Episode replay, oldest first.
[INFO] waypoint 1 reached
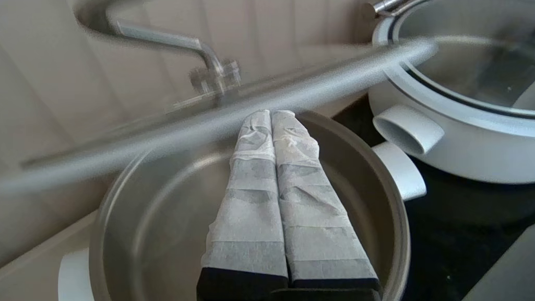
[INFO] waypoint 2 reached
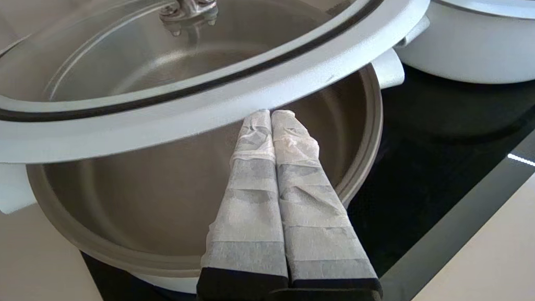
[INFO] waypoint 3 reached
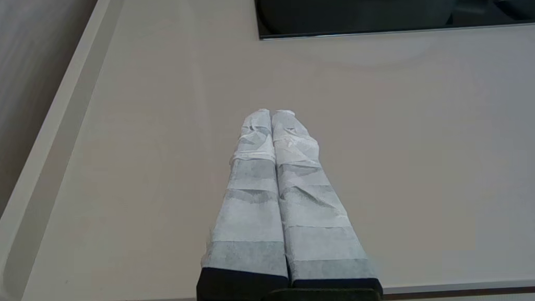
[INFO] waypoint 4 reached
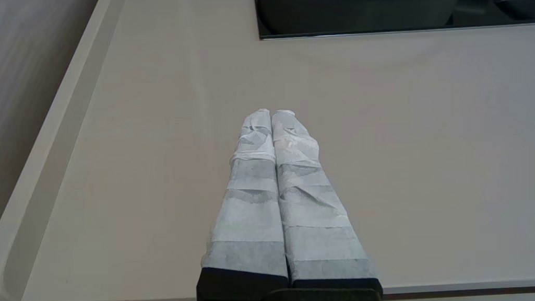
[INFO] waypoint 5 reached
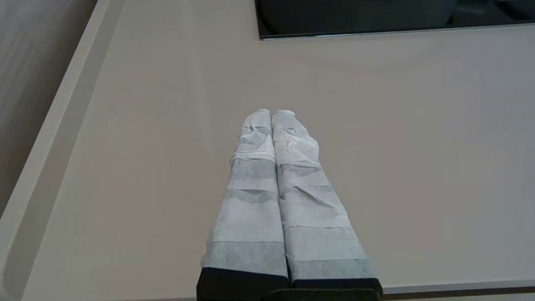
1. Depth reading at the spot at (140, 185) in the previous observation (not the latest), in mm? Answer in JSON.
{"result_mm": 266}
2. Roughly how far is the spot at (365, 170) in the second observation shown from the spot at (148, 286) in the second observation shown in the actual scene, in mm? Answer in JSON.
{"result_mm": 234}
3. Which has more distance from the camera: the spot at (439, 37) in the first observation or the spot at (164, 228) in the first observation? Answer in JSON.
{"result": "spot at (439, 37) in the first observation"}
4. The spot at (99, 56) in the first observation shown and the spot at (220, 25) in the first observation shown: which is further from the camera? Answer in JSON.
{"result": "spot at (220, 25) in the first observation shown"}
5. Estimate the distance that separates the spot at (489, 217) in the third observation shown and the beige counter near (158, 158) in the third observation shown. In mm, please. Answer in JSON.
{"result_mm": 257}
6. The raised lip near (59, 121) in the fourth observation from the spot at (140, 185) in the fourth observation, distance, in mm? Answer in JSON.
{"result_mm": 92}
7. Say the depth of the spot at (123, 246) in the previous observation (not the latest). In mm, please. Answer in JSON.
{"result_mm": 236}
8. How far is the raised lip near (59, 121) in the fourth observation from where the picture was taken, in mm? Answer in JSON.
{"result_mm": 275}
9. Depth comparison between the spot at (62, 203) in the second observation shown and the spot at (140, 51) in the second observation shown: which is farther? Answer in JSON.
{"result": "spot at (140, 51) in the second observation shown"}
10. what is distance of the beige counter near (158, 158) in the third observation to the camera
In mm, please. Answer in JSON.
{"result_mm": 282}
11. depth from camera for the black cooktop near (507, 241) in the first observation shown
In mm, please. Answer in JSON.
{"result_mm": 431}
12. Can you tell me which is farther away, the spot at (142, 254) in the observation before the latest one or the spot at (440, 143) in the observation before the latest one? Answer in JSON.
{"result": "spot at (440, 143) in the observation before the latest one"}
